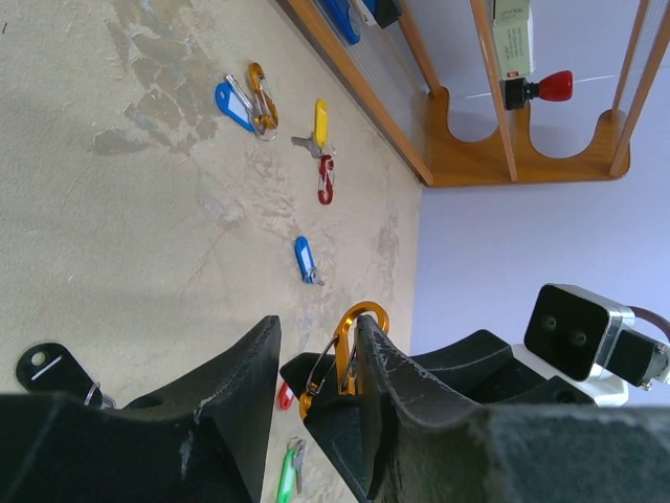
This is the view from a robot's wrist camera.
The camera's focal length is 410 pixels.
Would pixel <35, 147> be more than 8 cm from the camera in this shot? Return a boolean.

True

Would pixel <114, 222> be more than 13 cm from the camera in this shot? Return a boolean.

True

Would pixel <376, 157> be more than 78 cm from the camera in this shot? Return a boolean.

False

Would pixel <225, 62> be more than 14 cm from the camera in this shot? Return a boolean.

True

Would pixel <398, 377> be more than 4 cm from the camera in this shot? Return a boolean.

True

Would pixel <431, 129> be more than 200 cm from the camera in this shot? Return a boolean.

False

